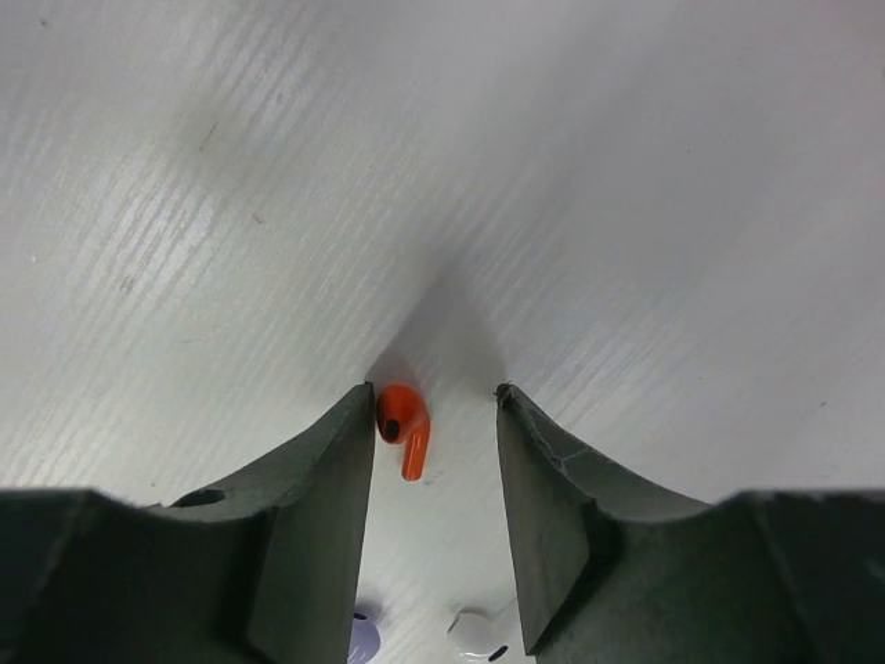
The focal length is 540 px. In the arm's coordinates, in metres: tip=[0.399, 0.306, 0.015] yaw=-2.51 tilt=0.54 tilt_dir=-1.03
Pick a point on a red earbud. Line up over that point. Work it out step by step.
Red earbud: pixel (398, 417)
Where the gripper would land: (435, 390)
Error right in the picture ≈ -0.010 m
Error up in the picture ≈ -0.005 m
Picture right, in the arm's axes = (cos(yaw), sin(yaw)) = (cos(-2.51), sin(-2.51)) = (-0.807, -0.590)
Picture up, in the arm's axes = (-sin(yaw), cos(yaw)) = (0.590, -0.807)
Move = error right × picture right + error up × picture up = -0.010 × (-0.807, -0.590) + (-0.005) × (0.590, -0.807) = (0.005, 0.010) m
New position = tip + move = (0.399, 0.306) + (0.005, 0.010) = (0.404, 0.316) m
Length of the move = √(0.005² + 0.010²) = 0.011 m
Lined up before the move (within 0.02 m)? 0.011 < 0.02, so yes
